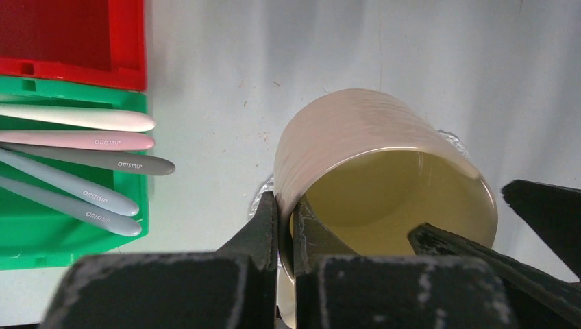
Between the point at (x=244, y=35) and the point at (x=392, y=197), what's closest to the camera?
the point at (x=392, y=197)
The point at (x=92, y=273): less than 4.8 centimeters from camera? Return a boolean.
true
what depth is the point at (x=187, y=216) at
approx. 29.0 centimeters
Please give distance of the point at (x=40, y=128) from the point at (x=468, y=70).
approx. 43.9 centimeters
